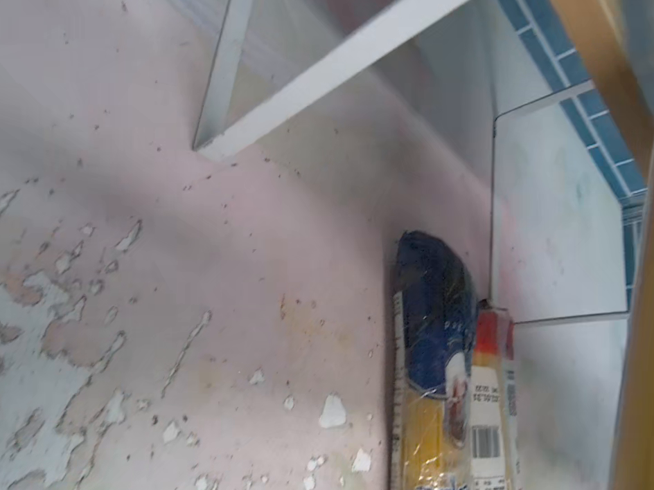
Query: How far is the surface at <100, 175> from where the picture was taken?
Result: 192 mm
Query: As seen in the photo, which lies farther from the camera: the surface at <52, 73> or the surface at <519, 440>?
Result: The surface at <519, 440>
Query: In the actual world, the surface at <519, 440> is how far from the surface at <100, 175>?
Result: 387 mm
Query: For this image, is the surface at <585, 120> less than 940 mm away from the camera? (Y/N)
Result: Y
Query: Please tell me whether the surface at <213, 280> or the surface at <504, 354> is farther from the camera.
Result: The surface at <504, 354>
